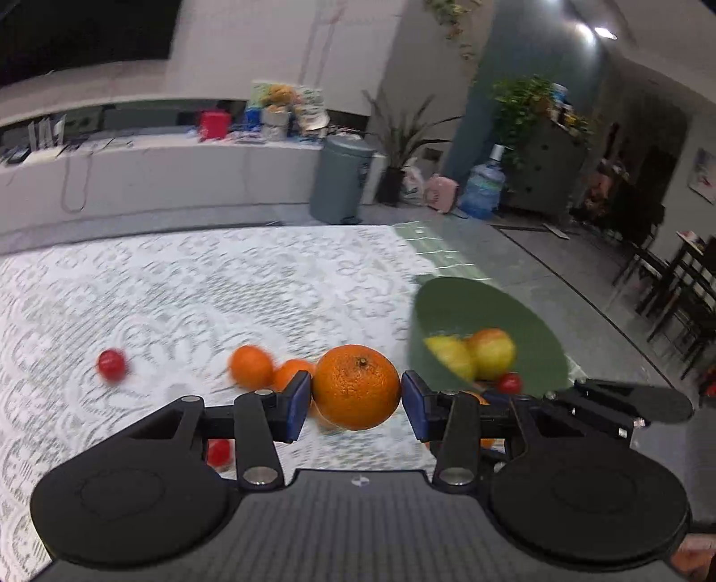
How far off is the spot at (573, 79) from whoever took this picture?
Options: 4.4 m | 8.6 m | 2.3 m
2.3 m
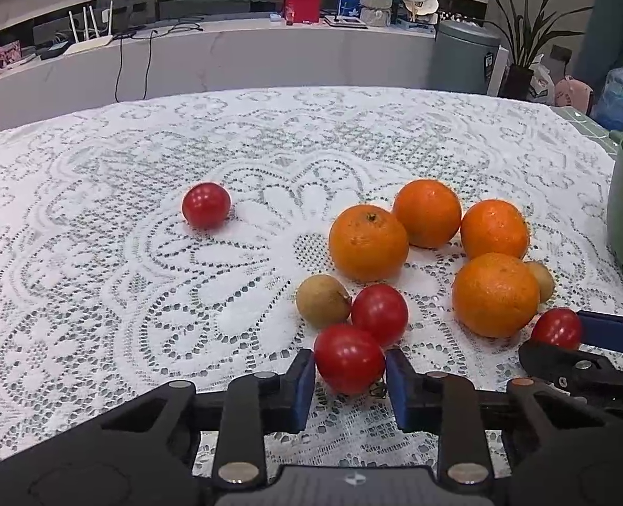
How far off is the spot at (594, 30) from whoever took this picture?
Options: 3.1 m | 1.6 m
1.6 m
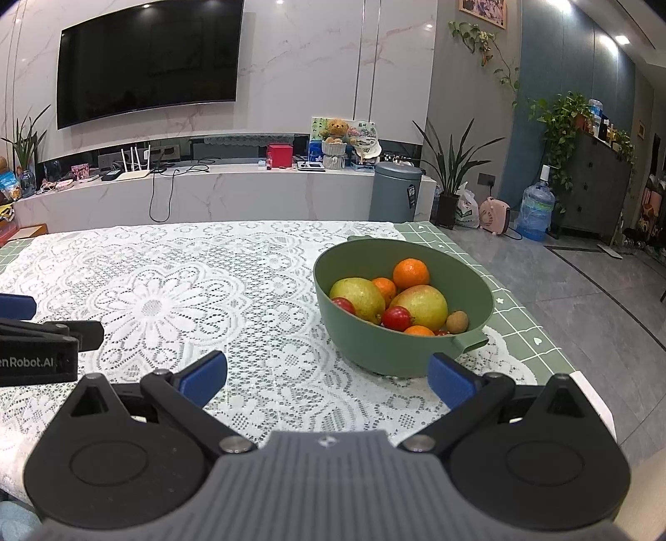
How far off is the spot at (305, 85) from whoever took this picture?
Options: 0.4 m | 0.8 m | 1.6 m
1.6 m
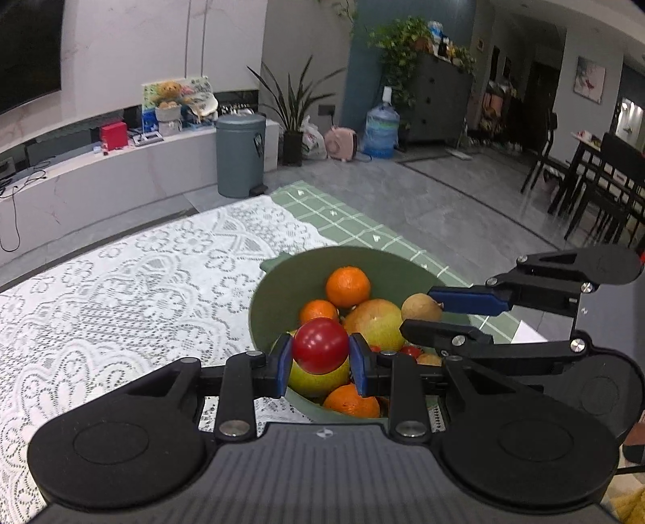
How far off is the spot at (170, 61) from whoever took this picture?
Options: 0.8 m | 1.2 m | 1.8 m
1.2 m
